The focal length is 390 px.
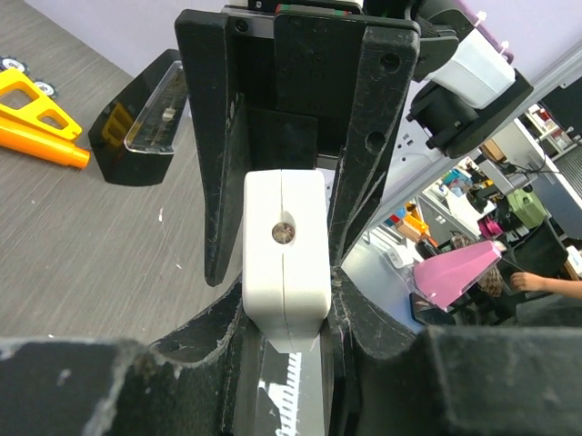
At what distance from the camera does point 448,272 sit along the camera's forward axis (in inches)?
35.92

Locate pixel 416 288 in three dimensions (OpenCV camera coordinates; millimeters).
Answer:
(315, 176, 966)

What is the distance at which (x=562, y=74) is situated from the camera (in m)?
0.728

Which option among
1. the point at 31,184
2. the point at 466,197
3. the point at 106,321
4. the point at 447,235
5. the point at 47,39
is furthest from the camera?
the point at 466,197

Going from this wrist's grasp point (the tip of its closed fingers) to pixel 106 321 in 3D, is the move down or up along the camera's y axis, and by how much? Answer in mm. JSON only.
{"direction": "down", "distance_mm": 100}

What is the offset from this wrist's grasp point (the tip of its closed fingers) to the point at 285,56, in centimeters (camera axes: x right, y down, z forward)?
(-0.4, -9.0, 2.4)

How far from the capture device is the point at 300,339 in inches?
4.81

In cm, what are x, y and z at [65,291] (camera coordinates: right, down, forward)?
(-25.3, 8.2, 44.5)

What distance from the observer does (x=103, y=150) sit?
580 mm

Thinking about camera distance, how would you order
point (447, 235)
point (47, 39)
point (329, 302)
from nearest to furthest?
point (329, 302) < point (47, 39) < point (447, 235)

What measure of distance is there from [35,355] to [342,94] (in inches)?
6.68

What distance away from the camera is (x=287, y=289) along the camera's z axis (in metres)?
0.089

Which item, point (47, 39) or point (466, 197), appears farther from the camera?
point (466, 197)

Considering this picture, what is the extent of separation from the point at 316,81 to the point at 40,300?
0.399 m

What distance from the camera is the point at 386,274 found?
3.018ft

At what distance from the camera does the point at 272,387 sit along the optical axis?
537mm

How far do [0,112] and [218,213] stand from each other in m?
0.496

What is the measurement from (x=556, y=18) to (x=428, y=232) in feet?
2.332

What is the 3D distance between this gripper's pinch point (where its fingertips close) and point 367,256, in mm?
788

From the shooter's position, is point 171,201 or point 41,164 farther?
point 171,201

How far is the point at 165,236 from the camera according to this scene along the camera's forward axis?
582mm

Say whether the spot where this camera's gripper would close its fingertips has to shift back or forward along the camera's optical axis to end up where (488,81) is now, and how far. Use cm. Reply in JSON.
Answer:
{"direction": "forward", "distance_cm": 26.1}

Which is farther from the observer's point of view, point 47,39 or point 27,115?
point 47,39

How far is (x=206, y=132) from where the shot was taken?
0.591ft

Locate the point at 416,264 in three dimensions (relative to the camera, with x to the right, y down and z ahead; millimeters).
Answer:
(324, 120, 996)

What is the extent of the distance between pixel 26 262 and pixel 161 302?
157 mm

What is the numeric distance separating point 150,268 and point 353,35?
0.453 meters
